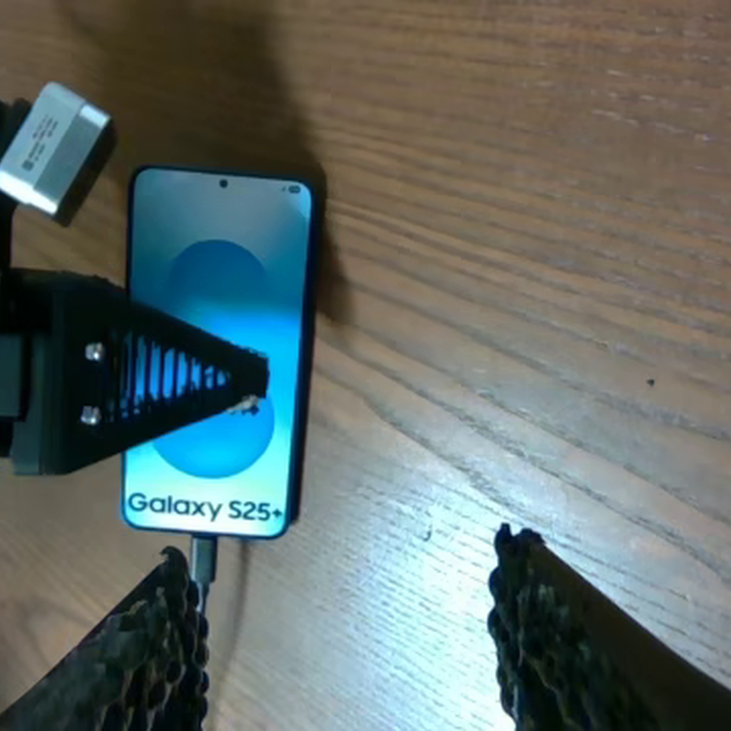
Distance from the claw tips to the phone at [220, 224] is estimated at 20 centimeters.
